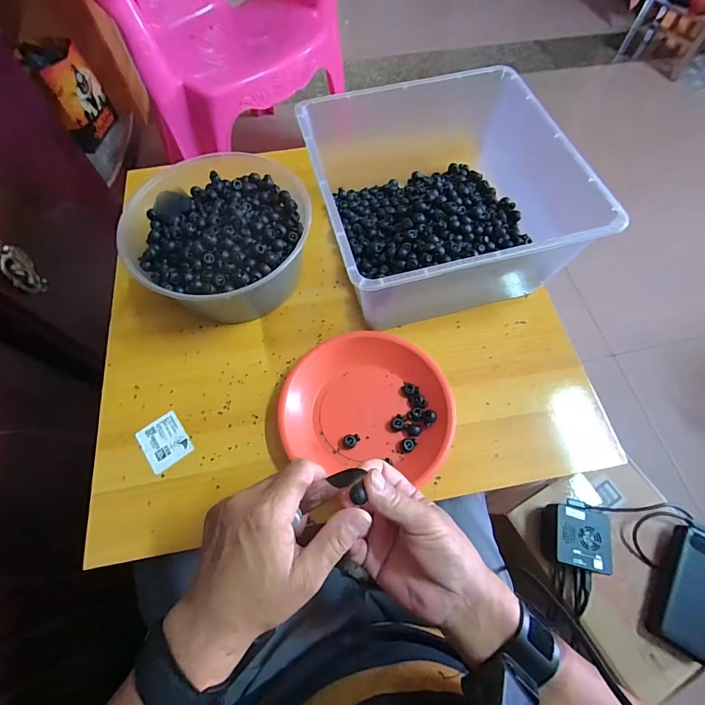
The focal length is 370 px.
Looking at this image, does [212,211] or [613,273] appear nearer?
[212,211]

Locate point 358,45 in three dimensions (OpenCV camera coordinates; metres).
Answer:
(0.026, -1.345, 1.643)

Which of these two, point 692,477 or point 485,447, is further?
point 692,477

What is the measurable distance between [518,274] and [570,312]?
2.321ft

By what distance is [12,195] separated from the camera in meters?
0.469

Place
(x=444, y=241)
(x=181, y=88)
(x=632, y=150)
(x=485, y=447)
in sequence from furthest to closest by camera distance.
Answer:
(x=632, y=150), (x=181, y=88), (x=444, y=241), (x=485, y=447)

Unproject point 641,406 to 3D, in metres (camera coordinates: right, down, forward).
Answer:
(0.701, 0.132, 0.910)

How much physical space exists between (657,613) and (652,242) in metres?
1.684

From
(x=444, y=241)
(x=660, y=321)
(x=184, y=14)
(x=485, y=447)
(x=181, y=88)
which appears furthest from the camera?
(x=660, y=321)

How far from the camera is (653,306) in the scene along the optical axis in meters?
1.747

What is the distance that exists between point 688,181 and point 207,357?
189.5 cm

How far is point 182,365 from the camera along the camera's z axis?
0.480 m

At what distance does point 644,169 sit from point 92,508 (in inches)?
81.97

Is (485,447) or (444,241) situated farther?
(444,241)

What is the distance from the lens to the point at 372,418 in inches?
17.68

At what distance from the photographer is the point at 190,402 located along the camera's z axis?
46.2cm

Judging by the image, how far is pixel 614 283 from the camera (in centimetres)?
187.1

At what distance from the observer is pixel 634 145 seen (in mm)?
1527

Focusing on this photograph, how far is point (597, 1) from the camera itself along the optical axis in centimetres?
141.8

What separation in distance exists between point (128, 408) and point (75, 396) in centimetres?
15.9

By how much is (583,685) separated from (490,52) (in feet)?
6.341

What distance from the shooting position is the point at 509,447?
43.2 cm

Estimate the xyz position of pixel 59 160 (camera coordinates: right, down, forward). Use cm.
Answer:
(-44.1, -28.9, 56.3)
